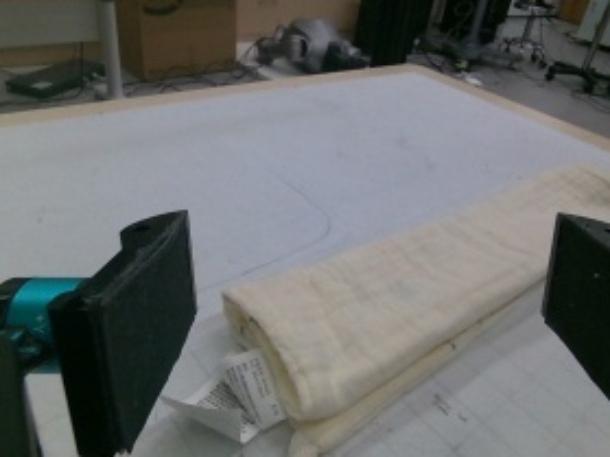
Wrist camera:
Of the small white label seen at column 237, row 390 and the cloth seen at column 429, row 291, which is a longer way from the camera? The cloth is the more distant one.
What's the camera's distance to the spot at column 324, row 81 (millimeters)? 530 mm or so.
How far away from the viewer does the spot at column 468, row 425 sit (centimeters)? The spot at column 468, row 425 sits about 18.9 cm away.
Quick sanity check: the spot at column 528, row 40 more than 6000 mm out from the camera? Nope.
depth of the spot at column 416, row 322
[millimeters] Somewhere near 206 mm.
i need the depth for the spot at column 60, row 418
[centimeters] It's roughly 17.6 cm from the lens.
